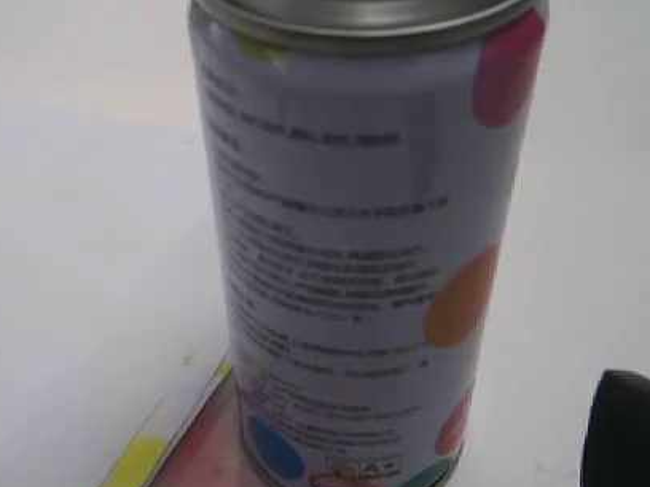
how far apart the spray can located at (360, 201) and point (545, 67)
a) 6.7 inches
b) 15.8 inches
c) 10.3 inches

c

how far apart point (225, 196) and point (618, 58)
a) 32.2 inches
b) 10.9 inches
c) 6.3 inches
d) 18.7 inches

b

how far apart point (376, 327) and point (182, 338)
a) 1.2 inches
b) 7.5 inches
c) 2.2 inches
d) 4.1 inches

d

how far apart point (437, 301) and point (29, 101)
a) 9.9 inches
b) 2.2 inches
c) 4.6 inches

a

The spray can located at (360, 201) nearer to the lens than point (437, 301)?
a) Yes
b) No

a

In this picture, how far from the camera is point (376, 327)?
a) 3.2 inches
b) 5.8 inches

b

